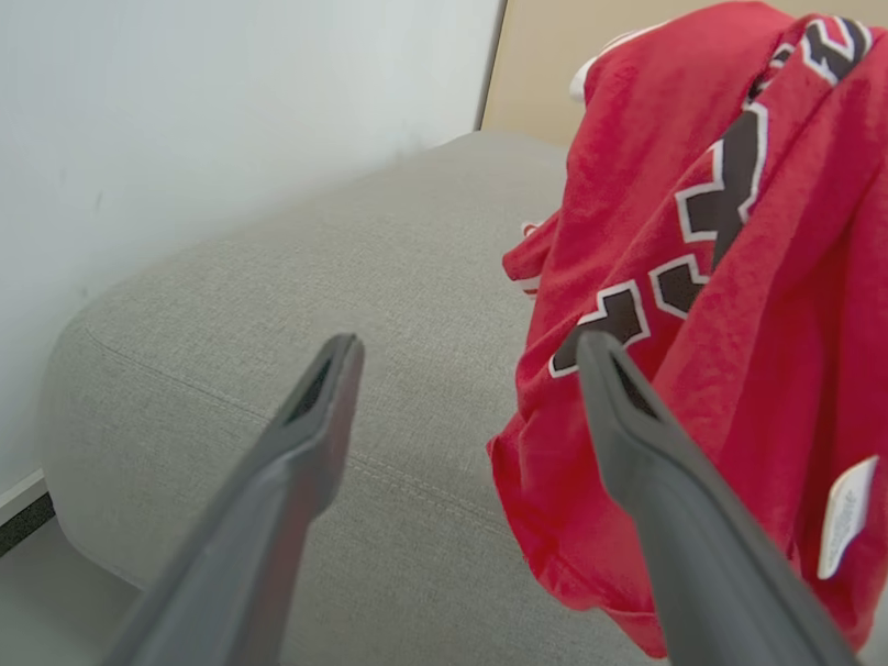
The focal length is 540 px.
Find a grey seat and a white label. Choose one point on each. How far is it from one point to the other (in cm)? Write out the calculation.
Grey seat: pixel (370, 263), depth ~ 50.8 cm
White label: pixel (848, 496), depth ~ 15.8 cm
Offset across the image ~ 22.2 cm
Depth offset = 50.8 - 15.8 = 35.0 cm
Total distance = sqrt(offset across the image**2 + depth offset**2) = sqrt(22.2**2 + 35.0**2) = 41.4 cm
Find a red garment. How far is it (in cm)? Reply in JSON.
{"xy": [868, 161], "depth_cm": 15.9}
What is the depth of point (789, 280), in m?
0.172
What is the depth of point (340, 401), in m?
0.090
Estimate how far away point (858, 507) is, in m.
0.160
